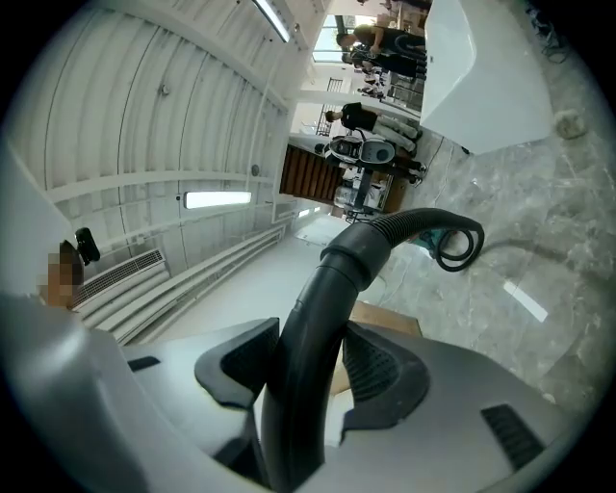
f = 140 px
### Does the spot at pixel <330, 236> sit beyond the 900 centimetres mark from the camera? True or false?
false

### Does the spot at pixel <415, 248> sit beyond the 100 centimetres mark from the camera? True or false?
true

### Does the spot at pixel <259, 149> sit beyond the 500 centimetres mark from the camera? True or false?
false

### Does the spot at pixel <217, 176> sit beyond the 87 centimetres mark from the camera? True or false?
true

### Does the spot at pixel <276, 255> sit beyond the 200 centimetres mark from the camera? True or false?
true

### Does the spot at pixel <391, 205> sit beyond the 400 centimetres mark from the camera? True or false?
false

